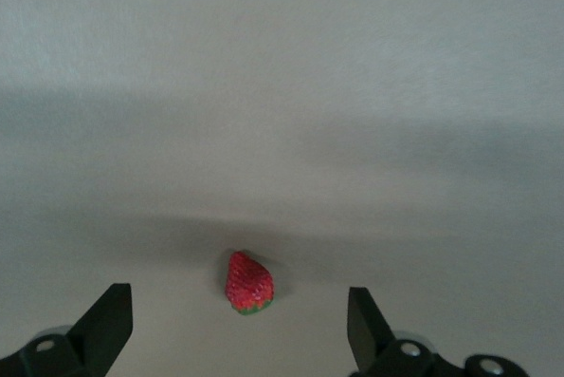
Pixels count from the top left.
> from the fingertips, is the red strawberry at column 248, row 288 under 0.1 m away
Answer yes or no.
yes
